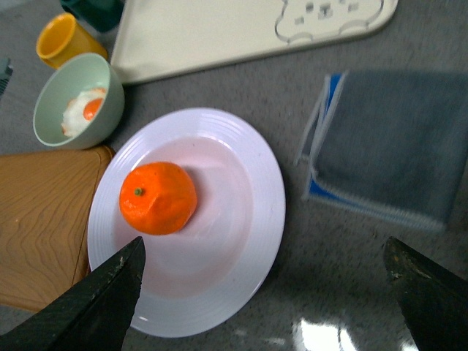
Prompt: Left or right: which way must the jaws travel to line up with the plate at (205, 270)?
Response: Left!

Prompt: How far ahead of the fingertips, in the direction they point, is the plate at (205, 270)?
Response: That'd be 0.115 m.

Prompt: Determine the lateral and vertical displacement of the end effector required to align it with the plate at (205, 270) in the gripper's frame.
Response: Move 0.035 m to the left and 0.139 m down.

